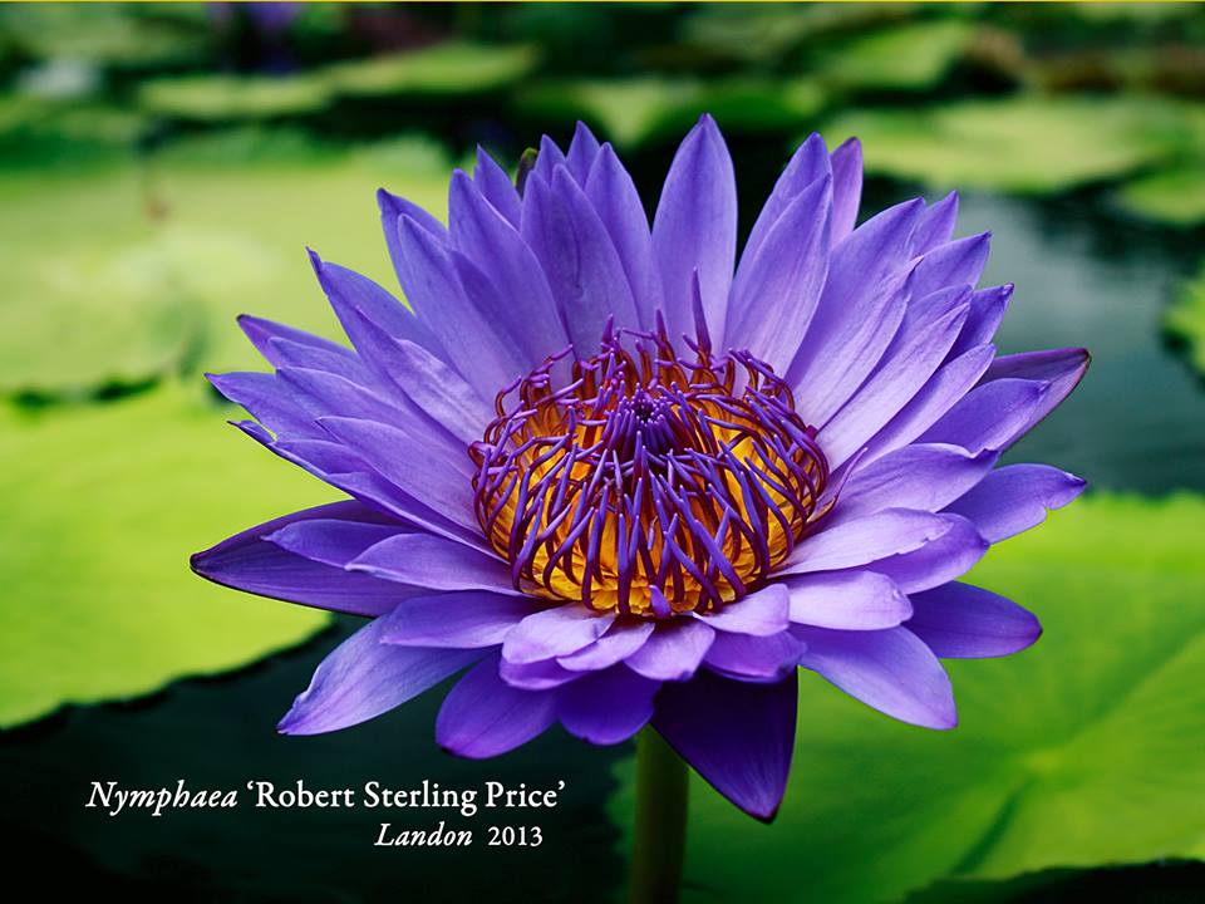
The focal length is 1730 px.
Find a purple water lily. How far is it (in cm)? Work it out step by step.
Pixel: (652, 462)
Endpoints: (193, 563), (1072, 387)
Apparent span = sqrt((1072 - 193)^2 + (563 - 387)^2) = 896 px
Physical span ≈ 16.3 cm
Distance from the camera = focal length * physical span / apparent span = 1730 * 16.3 / 896 = 31.5 cm
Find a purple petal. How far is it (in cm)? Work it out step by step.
Pixel: (298, 570)
Endpoints: (197, 553), (413, 590)
Apparent span = sqrt((413 - 197)^2 + (590 - 553)^2) = 219 px
Physical span ≈ 3.8 cm
Distance from the camera = focal length * physical span / apparent span = 1730 * 3.8 / 219 = 30.0 cm
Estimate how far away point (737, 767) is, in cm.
27.8
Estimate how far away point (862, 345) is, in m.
0.32
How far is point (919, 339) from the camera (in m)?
0.31
